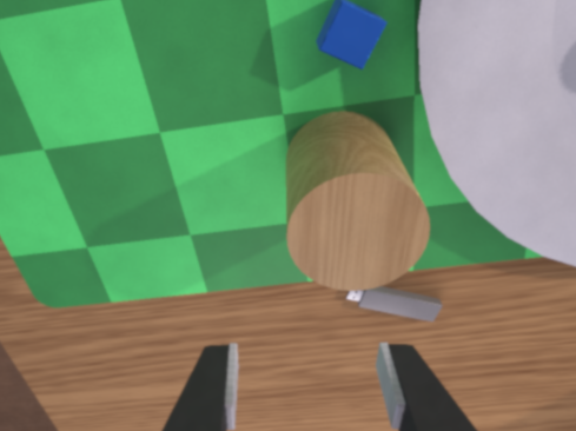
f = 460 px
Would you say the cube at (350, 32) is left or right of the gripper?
Easy: right.
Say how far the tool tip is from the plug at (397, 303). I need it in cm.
The fingertips are 13.6 cm from the plug at (397, 303).
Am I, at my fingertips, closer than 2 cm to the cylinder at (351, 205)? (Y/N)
N
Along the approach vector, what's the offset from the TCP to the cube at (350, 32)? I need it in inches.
Approx. 3.5 in.
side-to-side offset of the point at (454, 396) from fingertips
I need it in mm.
Roughly 105 mm to the right.
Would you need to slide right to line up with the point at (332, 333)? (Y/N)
Y
